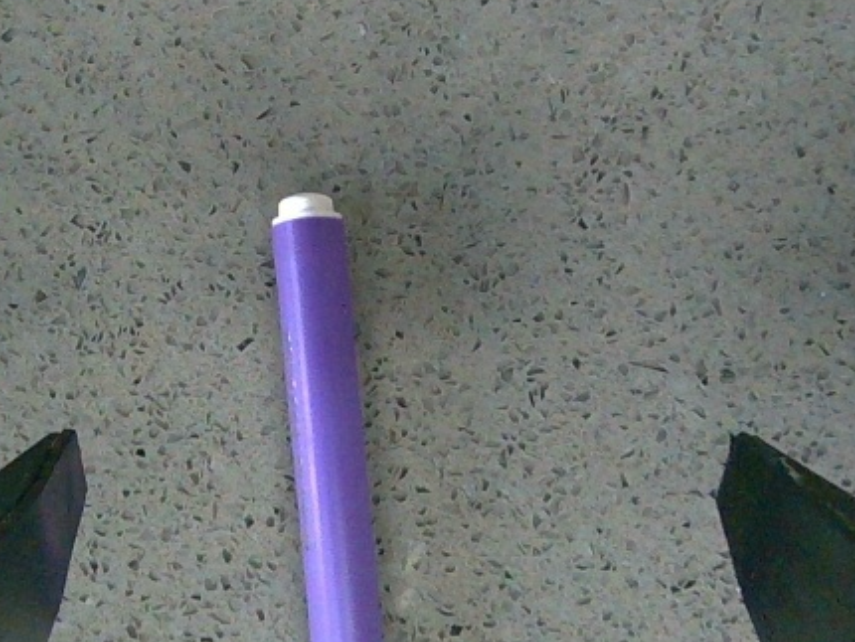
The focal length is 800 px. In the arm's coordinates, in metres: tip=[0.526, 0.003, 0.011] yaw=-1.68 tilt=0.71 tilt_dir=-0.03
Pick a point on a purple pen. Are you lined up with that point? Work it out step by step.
Purple pen: at (329, 454)
Where the gripper would land if it went straight down: (380, 456)
Error right in the image ≈ -0.011 m
Error up in the image ≈ 0.001 m
Image right, in the arm's axes = (cos(yaw), sin(yaw)) = (cos(-1.68), sin(-1.68)) = (-0.109, -0.994)
Image up, in the arm's axes = (-sin(yaw), cos(yaw)) = (0.994, -0.109)
Move = error right × image right + error up × image up = -0.011 × (-0.109, -0.994) + 0.001 × (0.994, -0.109) = (0.002, 0.011) m
New position = tip + move = (0.526, 0.003) + (0.002, 0.011) = (0.528, 0.014) m
Distance to move = √(0.002² + 0.011²) = 0.011 m
Lined up (within 0.02 m)? 0.011 < 0.02, so yes
